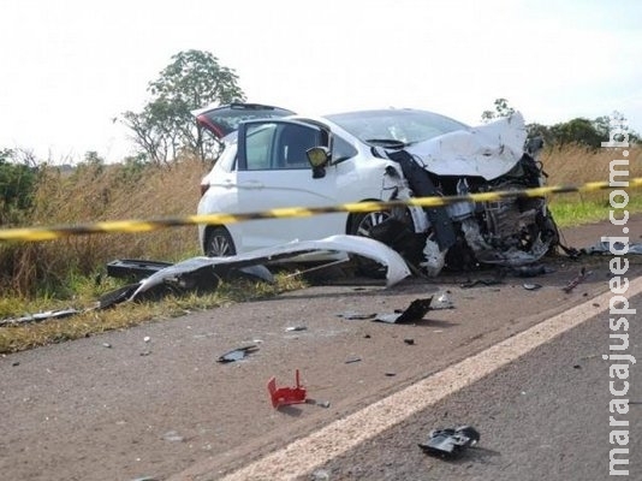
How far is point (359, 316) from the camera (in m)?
6.340
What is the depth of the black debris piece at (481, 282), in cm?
754.3
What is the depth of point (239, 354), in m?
5.316
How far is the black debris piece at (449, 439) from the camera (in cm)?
353.7
